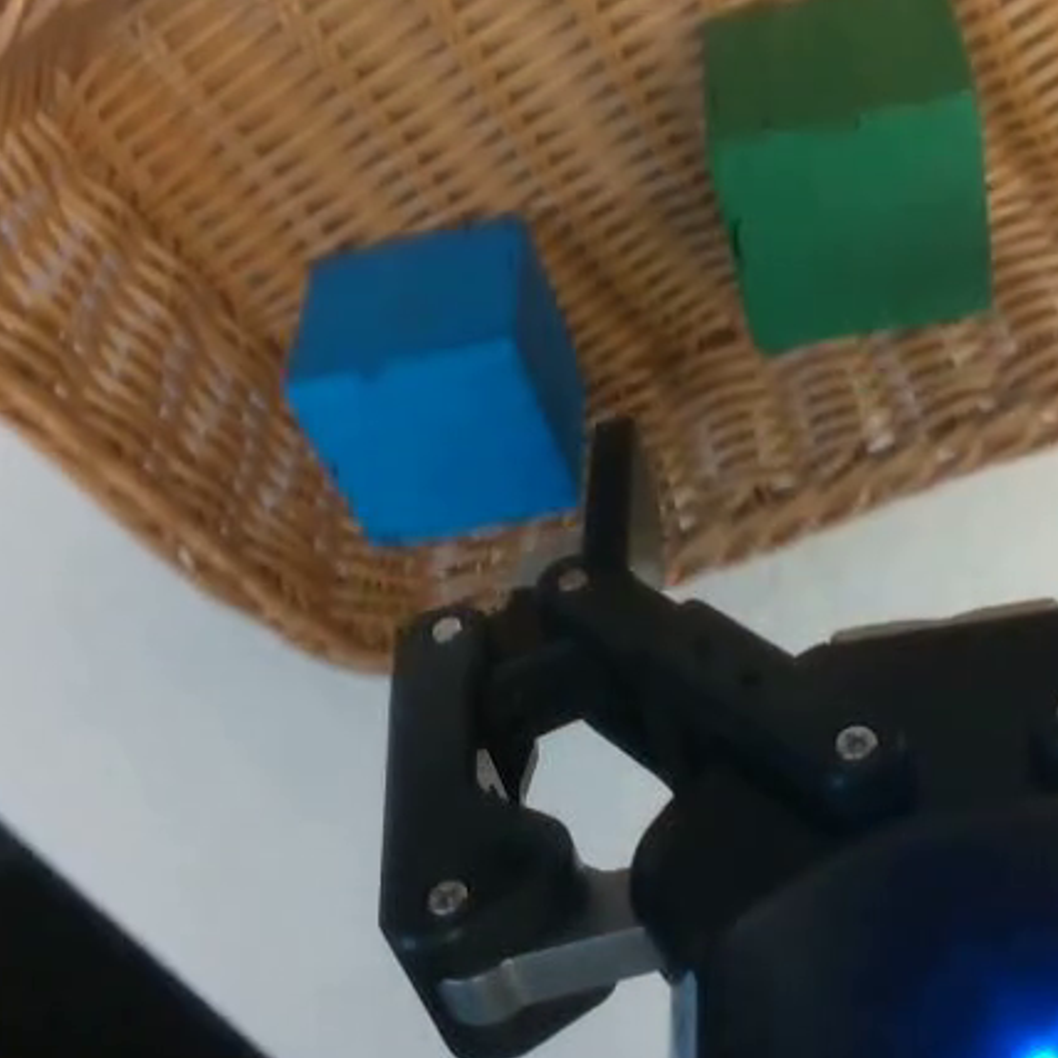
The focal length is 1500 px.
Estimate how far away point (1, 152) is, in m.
0.313
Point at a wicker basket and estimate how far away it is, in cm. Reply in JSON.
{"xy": [127, 201], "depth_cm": 33.7}
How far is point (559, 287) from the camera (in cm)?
35.2
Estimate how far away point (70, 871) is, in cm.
54.6
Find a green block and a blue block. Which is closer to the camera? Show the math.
Green block: at (846, 161), depth ≈ 27.0 cm
Blue block: at (443, 379), depth ≈ 30.6 cm
Depths: 27.0 < 30.6
Closer: green block
